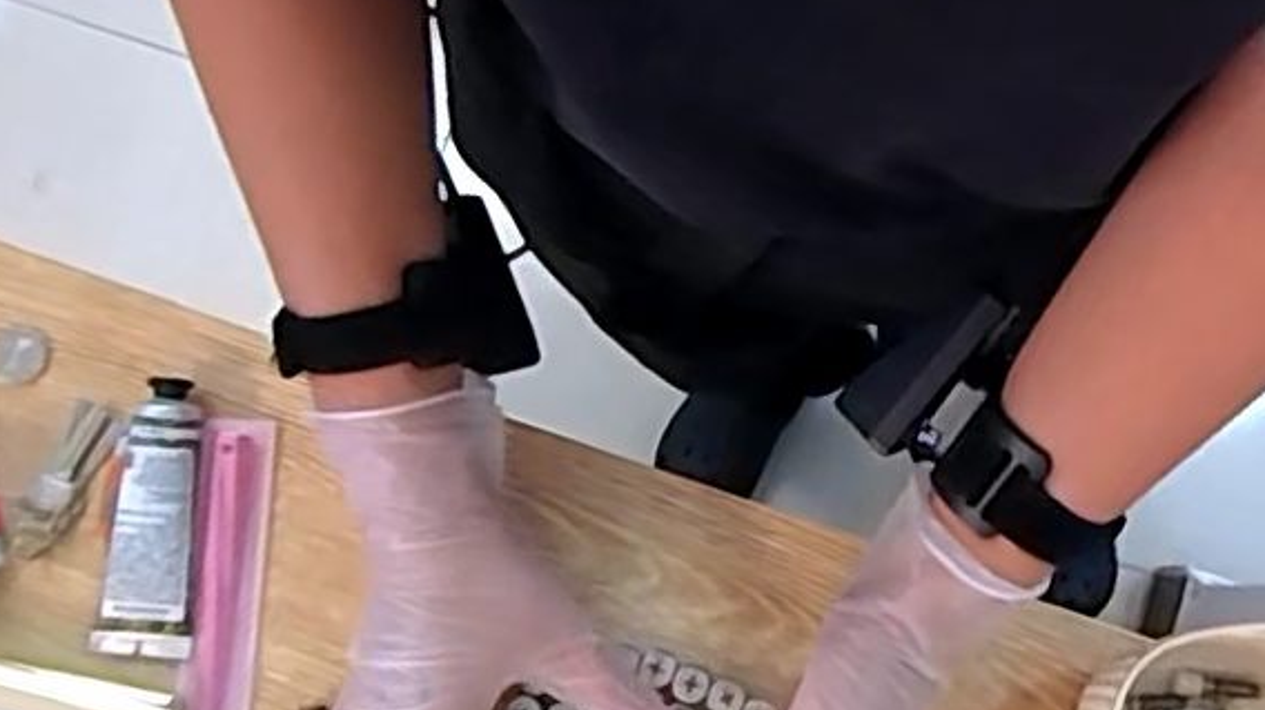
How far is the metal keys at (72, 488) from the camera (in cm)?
51.8
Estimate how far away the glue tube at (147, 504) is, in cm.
51.1
